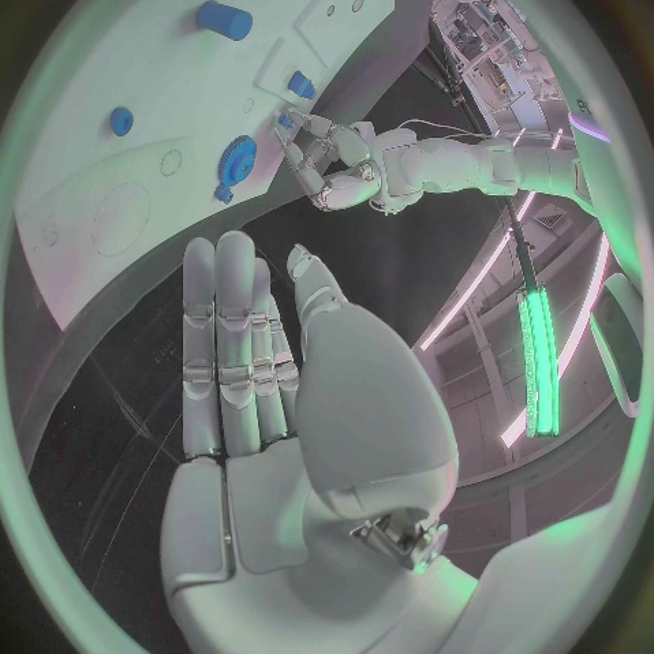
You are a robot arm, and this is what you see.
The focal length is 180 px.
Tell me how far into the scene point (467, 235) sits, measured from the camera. 871 mm
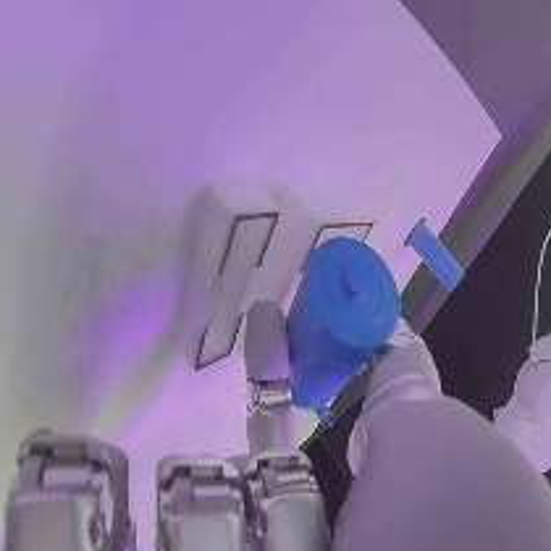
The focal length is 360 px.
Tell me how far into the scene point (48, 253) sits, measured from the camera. 78 mm
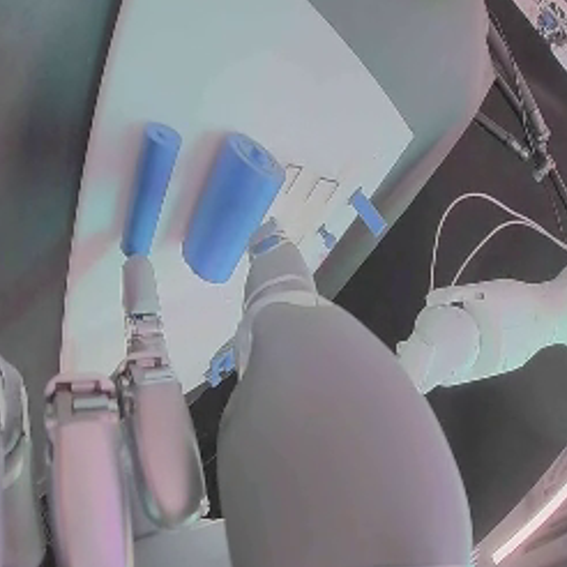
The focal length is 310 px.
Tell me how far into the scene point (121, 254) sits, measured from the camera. 144 mm
